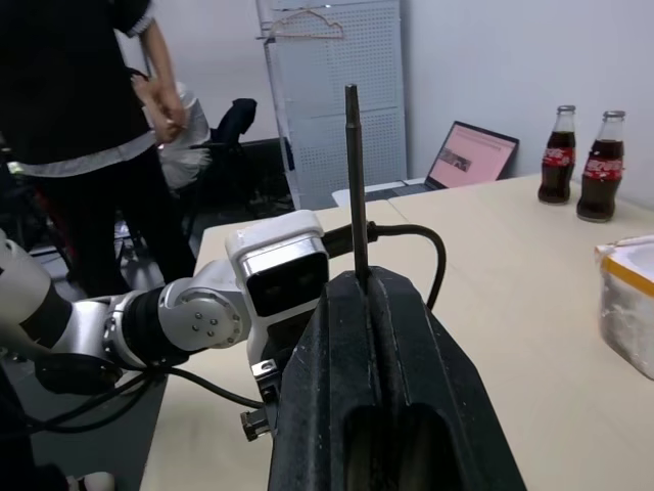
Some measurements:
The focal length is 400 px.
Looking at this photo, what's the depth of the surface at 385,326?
Its depth is about 71 mm.
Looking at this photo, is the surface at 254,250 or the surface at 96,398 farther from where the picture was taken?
The surface at 96,398.
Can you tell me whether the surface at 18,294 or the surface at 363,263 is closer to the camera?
The surface at 363,263 is nearer the lens.
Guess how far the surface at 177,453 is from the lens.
The surface at 177,453 sits about 356 mm away.
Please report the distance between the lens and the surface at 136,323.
It's roughly 303 mm from the lens.
